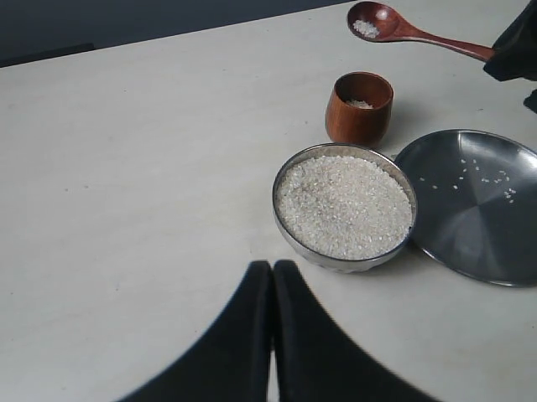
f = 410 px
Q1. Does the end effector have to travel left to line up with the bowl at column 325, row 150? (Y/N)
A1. N

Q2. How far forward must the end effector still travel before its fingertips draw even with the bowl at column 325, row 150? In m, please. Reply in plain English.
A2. The forward offset of the bowl at column 325, row 150 from the gripper's fingertips along the gripper's pointing direction is 0.324 m.

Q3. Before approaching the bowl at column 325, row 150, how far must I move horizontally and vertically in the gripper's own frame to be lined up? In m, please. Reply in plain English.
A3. To center the bowl at column 325, row 150 on the tool axis, the gripper moves 0.061 m right and 0.051 m down.

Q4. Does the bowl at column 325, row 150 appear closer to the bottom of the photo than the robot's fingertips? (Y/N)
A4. N.

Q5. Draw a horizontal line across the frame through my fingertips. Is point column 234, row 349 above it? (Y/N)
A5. N.

